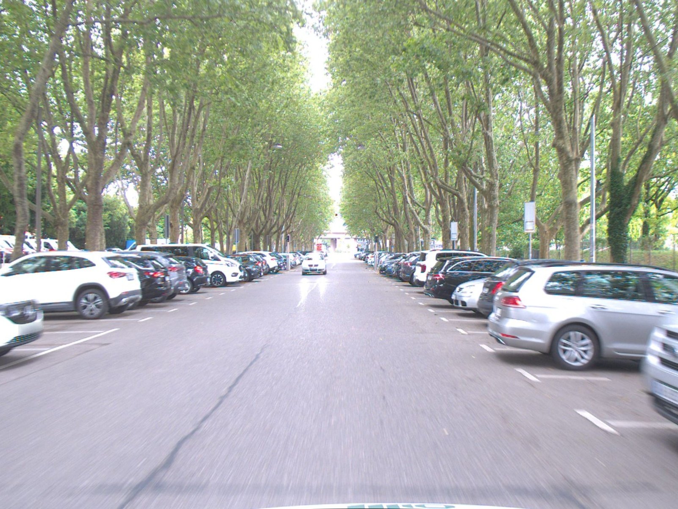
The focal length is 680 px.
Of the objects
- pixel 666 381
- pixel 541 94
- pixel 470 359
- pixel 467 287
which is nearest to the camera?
pixel 666 381

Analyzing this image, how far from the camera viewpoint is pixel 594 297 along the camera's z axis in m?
9.37

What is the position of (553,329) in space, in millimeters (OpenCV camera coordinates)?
(2962, 992, 9344)

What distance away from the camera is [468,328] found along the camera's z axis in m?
14.3

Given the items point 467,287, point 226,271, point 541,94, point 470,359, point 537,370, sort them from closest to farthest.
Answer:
1. point 537,370
2. point 470,359
3. point 467,287
4. point 541,94
5. point 226,271

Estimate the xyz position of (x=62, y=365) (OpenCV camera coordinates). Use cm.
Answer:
(-382, 146, 964)

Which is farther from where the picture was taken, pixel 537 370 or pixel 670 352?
pixel 537 370

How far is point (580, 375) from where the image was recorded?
348 inches

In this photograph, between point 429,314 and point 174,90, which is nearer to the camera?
point 429,314

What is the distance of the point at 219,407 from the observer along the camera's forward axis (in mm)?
6845

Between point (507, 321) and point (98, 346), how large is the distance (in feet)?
21.8

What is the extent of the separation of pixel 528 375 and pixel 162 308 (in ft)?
43.9

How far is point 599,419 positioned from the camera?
6387 millimetres

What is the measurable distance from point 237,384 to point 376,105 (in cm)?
4365

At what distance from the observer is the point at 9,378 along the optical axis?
28.6ft

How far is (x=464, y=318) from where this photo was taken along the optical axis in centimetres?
1643

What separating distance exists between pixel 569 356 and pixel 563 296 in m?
0.79

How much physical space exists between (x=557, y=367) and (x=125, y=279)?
36.7ft

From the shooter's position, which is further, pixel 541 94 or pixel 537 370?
pixel 541 94

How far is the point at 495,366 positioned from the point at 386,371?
5.32ft

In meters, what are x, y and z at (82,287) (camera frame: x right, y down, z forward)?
(-6.10, 0.75, 16.55)

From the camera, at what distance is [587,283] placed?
31.3 feet

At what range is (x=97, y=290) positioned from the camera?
1668cm
